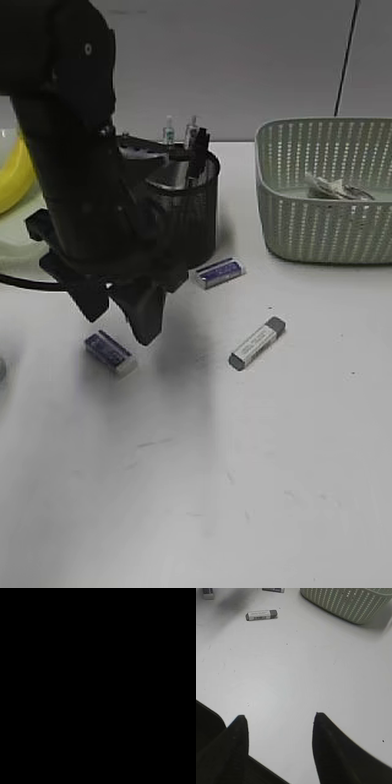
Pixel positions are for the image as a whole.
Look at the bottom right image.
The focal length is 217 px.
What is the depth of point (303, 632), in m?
0.441
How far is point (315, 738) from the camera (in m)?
0.114
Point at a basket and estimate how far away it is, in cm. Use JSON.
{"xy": [349, 601], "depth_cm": 42.3}
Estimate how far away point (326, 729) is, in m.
0.099
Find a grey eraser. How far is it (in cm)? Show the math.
Location: (261, 615)
Opposite edges: (245, 616), (276, 613)
Span in pixels = √((276 − 245)² + (616 − 613)²) = 31 px
Real span ≈ 6.4 cm
Distance from the camera = focal length × real span ÷ span in pixels = 217 × 6.4 ÷ 31 = 44.8 cm
